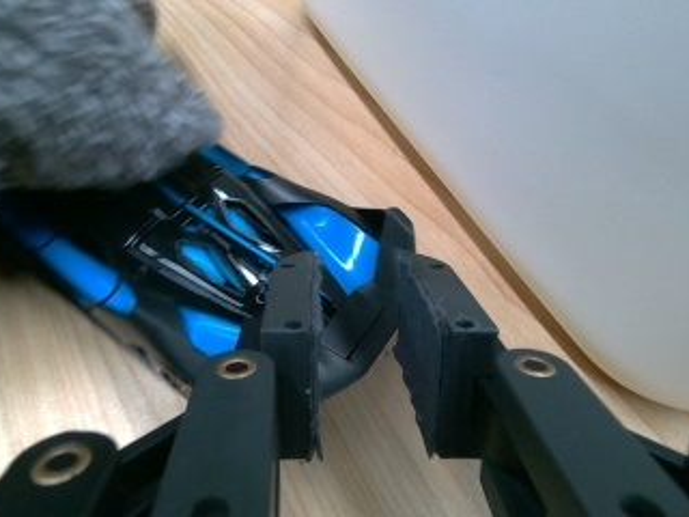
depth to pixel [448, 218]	17.4 cm
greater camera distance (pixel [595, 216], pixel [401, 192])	pixel [401, 192]
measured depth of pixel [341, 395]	13.3 cm
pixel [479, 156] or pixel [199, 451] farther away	pixel [479, 156]
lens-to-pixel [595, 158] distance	13.0 cm
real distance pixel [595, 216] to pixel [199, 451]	12.4 cm
